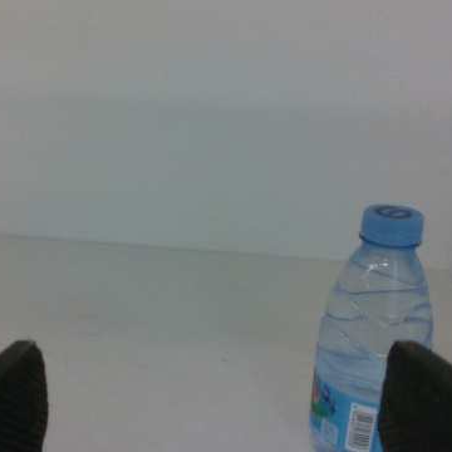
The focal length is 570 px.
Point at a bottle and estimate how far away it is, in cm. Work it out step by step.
Location: (377, 315)
Opposite edges: (320, 324), (431, 336)
Size in pixels = sqrt((431 - 320)^2 + (336 - 324)^2) = 112 px
Actual size ≈ 6.1 cm
Distance from the camera = focal length * actual size / size in pixels = 570 * 6.1 / 112 = 31.0 cm
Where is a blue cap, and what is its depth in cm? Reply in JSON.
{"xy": [391, 221], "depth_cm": 30.2}
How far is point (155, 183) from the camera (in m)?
0.65
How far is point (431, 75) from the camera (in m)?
0.57
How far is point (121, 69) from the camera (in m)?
0.61
